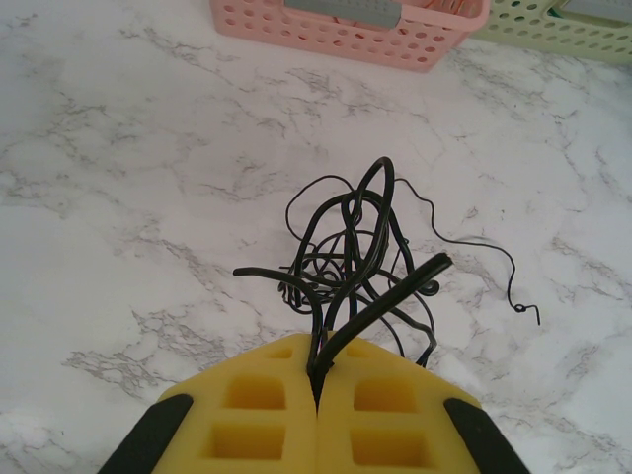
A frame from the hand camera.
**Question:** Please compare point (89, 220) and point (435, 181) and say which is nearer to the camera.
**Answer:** point (89, 220)

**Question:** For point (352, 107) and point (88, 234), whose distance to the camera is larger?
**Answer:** point (352, 107)

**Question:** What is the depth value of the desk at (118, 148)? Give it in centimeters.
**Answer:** 30.0 centimetres

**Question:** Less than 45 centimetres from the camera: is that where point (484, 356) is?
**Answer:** yes

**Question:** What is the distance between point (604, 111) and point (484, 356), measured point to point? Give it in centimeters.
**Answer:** 27.4 centimetres

